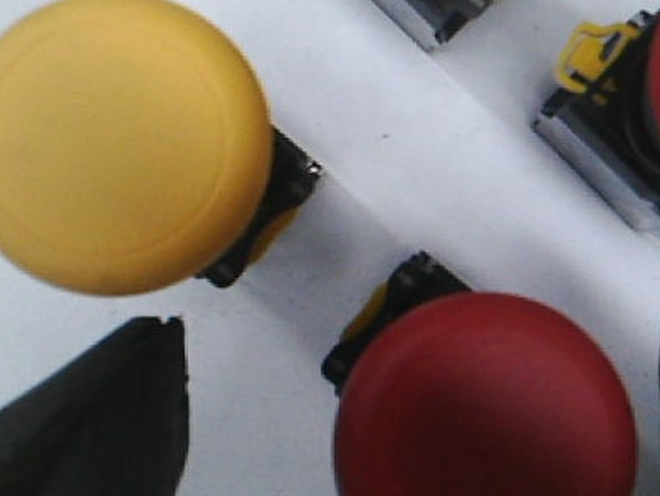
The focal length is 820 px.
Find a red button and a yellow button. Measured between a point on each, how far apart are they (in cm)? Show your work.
Red button: pixel (486, 449), depth ≈ 10.0 cm
Yellow button: pixel (113, 142), depth ≈ 10.0 cm
Difference in the image plane ≈ 5.9 cm
Depth difference = 10.0 − 10.0 = 0.0 cm
Straight-line distance = √(difference in the image plane² + depth difference²) = √(5.9² + 0.0²) = 5.9 cm
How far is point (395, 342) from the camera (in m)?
0.103
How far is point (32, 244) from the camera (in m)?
0.099
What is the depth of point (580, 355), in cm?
10.2
